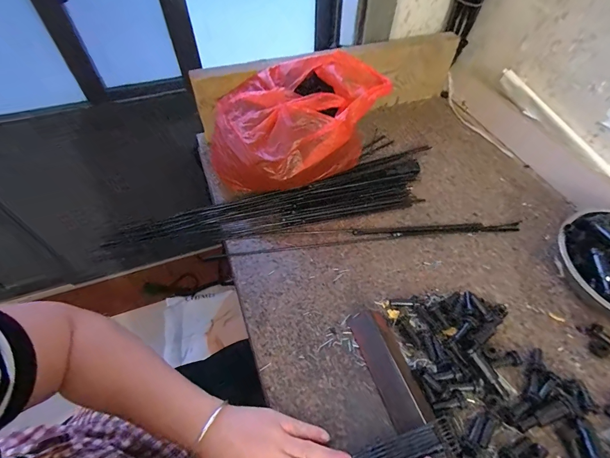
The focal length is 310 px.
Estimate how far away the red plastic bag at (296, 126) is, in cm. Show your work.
Endpoints: (209, 149), (392, 88)
True size ≈ 32.8 cm
Apparent size = √((392 − 209)² + (149 − 88)²) = 193 px
Depth = focal length × true size / apparent size = 310 × 32.8 / 193 = 52.7 cm
